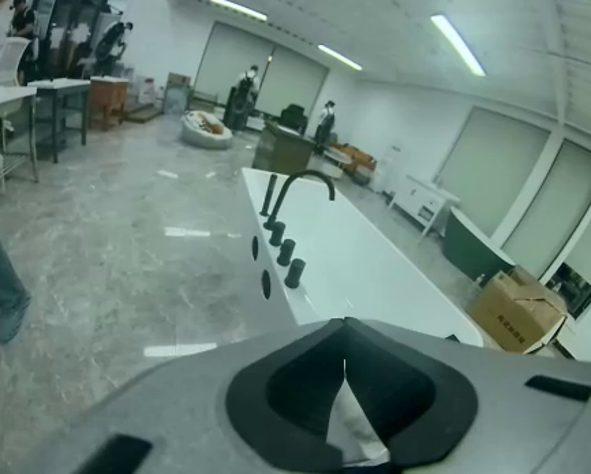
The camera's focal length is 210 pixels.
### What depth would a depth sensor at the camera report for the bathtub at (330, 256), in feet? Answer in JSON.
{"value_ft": 4.8}

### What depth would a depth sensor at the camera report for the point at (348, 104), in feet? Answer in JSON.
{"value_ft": 18.0}

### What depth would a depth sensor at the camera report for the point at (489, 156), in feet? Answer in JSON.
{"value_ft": 7.9}

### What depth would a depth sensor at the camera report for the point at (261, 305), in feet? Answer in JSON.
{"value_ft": 2.7}

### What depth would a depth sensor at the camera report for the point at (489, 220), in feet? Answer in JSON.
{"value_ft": 8.1}

